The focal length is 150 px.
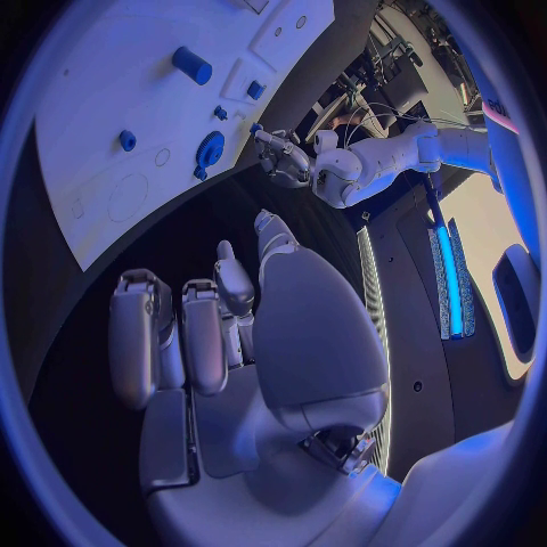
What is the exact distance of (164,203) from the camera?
221 mm

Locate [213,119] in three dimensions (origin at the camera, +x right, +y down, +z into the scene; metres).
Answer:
(-0.086, -0.190, 0.181)

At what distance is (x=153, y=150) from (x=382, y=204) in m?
3.104

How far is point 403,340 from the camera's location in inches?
40.18

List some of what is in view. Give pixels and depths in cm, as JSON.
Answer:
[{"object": "round blue knob", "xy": [209, 149], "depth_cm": 21.4}]

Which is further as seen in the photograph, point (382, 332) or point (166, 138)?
point (382, 332)

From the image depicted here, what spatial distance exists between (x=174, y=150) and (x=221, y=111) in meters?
0.082

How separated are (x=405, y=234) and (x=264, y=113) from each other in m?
2.285

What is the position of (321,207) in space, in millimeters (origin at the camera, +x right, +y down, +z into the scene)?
(637, -639, 1749)

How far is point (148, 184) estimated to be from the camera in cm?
15.8

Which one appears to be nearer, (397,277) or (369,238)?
(397,277)

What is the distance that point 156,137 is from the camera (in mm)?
112

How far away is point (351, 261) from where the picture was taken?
182.6 cm

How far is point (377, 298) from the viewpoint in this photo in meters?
1.509

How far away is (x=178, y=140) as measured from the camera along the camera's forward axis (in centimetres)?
15.5

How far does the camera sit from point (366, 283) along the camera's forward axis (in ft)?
5.821

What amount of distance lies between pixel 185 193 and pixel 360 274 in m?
2.201

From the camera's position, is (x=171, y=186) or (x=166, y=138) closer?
(x=166, y=138)
